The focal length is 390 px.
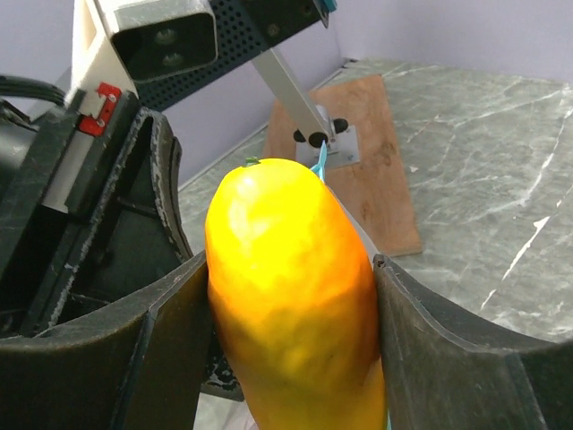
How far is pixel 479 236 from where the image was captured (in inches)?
16.42

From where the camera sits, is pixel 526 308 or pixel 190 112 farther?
pixel 190 112

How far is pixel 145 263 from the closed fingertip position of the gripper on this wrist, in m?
0.059

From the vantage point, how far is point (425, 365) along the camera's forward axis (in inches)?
3.17

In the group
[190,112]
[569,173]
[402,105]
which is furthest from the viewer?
[190,112]

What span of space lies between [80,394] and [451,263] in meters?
0.403

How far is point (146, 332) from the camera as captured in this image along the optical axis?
0.086 meters

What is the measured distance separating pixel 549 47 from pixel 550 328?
0.440 m

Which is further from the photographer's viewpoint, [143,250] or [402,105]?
[402,105]

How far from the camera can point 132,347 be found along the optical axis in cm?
8.0

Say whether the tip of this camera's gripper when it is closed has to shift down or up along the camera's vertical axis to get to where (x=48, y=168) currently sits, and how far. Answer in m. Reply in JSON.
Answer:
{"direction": "up", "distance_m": 0.034}

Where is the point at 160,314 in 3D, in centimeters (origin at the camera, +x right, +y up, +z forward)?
(-3.0, -2.4, 9.4)

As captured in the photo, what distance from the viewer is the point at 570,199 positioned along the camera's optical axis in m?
0.412

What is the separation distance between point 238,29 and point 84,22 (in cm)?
10.3

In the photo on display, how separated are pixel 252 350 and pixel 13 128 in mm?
128

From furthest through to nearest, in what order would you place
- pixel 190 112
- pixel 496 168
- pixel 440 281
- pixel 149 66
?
pixel 190 112
pixel 496 168
pixel 440 281
pixel 149 66

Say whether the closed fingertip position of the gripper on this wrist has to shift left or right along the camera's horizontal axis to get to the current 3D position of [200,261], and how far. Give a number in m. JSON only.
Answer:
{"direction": "left", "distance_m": 0.033}

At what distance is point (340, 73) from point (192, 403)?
796 mm

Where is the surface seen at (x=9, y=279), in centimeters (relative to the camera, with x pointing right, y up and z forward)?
(-8.9, -2.0, 12.9)

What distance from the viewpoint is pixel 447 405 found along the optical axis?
69mm

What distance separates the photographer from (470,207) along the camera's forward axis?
451 millimetres

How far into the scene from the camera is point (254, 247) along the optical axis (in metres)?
0.115

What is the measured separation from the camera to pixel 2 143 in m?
0.149

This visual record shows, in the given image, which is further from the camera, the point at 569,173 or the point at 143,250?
the point at 569,173

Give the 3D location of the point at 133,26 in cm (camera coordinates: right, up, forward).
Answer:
(-5.9, 7.3, 15.2)

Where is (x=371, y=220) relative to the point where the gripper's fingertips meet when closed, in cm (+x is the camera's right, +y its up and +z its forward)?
(10.1, 1.1, 32.3)

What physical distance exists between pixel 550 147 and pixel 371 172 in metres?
0.230
